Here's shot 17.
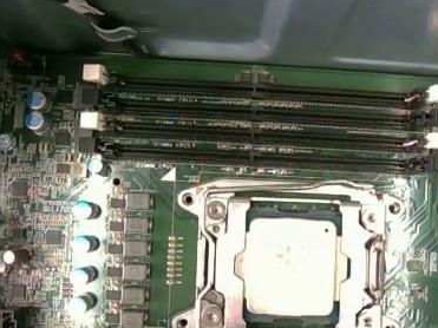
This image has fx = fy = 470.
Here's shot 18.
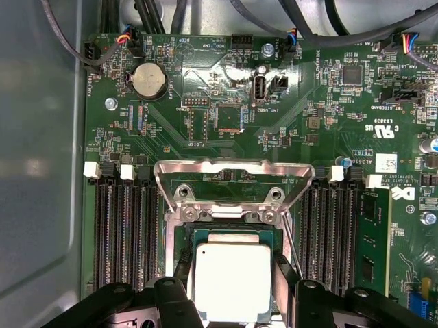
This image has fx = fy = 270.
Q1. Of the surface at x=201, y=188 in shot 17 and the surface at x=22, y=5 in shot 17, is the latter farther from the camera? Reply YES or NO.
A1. NO

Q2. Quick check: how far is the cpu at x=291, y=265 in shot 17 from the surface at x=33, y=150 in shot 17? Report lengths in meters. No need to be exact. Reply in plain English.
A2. Looks like 0.13 m.

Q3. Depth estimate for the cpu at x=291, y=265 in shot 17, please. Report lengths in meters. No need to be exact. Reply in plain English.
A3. 0.20 m from the camera.

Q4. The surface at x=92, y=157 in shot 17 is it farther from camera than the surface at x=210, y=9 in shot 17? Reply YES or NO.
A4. YES

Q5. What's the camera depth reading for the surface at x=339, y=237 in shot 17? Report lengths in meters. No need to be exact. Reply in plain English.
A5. Its depth is about 0.20 m.

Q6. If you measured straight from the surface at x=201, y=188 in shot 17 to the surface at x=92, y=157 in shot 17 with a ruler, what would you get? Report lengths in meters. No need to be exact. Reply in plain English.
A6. roughly 0.05 m

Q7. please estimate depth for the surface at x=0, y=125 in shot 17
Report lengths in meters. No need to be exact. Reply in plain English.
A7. The camera is 0.22 m from the surface at x=0, y=125 in shot 17.

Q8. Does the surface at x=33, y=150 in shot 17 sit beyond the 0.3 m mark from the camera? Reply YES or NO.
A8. NO

